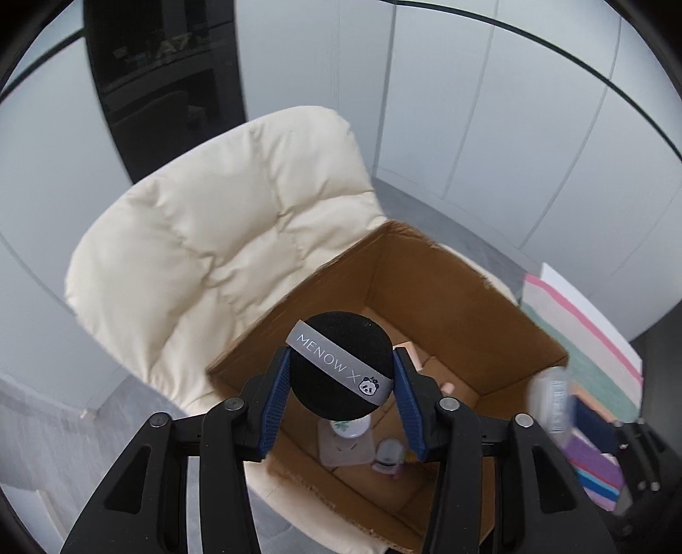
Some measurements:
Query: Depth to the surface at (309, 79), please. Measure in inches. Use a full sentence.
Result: The surface at (309, 79) is at a depth of 26.2 inches.
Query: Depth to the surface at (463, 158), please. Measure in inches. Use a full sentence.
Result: The surface at (463, 158) is at a depth of 38.4 inches.
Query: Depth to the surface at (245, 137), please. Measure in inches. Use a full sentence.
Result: The surface at (245, 137) is at a depth of 12.4 inches.
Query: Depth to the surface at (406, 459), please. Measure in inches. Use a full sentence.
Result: The surface at (406, 459) is at a depth of 12.8 inches.
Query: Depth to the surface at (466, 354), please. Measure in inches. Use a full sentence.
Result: The surface at (466, 354) is at a depth of 14.4 inches.
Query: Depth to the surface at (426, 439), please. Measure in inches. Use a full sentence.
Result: The surface at (426, 439) is at a depth of 2.5 inches.
